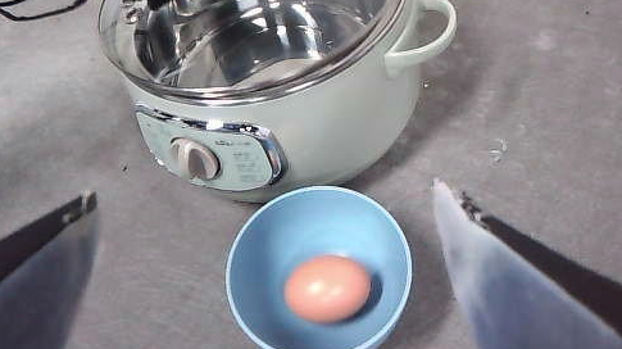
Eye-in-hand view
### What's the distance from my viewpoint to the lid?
53.3 cm

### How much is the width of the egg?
5.8 cm

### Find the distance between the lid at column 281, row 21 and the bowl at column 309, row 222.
19.7 cm

